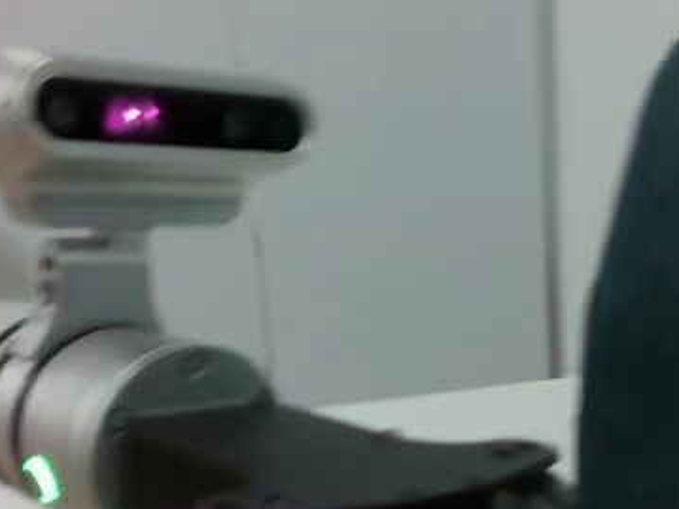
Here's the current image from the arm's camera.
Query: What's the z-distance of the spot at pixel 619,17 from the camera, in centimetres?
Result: The camera sees the spot at pixel 619,17 at a depth of 105.5 centimetres.
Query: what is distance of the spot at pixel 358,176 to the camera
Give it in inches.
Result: The estimated depth of the spot at pixel 358,176 from the camera is 50.9 inches.
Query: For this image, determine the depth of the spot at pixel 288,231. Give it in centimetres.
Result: Measured from the camera, the spot at pixel 288,231 is 132.5 centimetres away.
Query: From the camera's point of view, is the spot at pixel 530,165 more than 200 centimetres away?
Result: No.
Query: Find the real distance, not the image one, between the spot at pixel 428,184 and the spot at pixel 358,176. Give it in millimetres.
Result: The estimated distance from the spot at pixel 358,176 to the spot at pixel 428,184 is 79 millimetres.
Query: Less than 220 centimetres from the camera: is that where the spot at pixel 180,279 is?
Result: Yes.
